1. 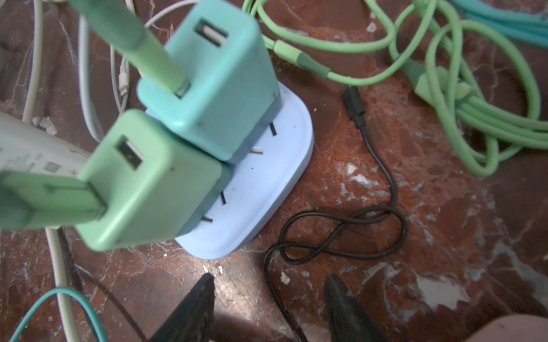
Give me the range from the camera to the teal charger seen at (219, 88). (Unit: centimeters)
5.7 cm
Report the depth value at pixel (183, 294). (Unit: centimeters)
13.1 cm
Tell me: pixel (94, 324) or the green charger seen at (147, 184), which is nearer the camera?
the green charger seen at (147, 184)
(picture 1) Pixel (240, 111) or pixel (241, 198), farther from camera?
pixel (241, 198)
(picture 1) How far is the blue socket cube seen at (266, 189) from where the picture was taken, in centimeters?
9.4 cm
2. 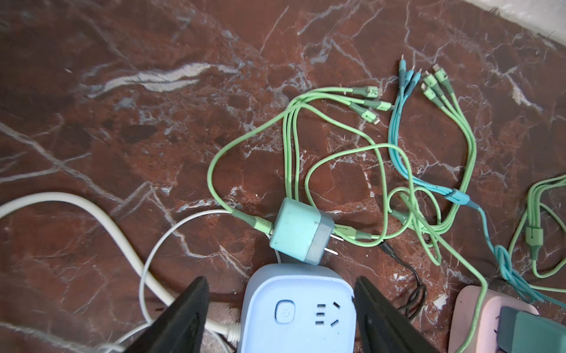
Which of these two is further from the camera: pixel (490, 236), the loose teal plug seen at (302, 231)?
pixel (490, 236)
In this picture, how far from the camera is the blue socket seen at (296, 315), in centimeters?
16.1 cm
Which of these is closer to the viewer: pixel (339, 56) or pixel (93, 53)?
pixel (93, 53)
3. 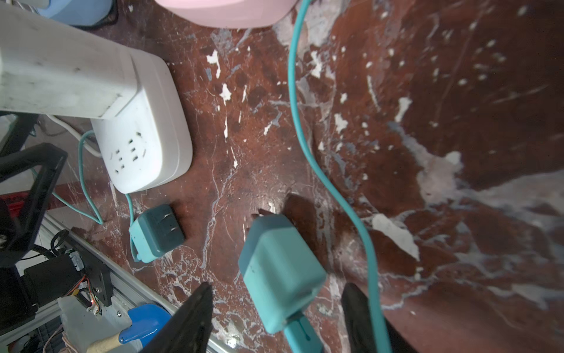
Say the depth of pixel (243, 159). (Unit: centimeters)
14.4 cm
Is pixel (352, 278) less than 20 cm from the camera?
yep
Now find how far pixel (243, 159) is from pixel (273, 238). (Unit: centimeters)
6.1 cm
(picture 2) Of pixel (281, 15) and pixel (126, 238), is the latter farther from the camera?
nope
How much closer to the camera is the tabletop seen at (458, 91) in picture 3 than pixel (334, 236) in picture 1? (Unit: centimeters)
2.5 cm
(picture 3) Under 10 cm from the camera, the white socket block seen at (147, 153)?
nope
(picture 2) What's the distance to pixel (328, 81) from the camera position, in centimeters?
21.5 cm
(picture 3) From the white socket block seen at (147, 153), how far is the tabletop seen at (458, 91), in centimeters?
18.4 cm
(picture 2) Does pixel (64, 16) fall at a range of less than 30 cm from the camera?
yep
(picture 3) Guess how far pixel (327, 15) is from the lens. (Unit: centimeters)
10.0 cm
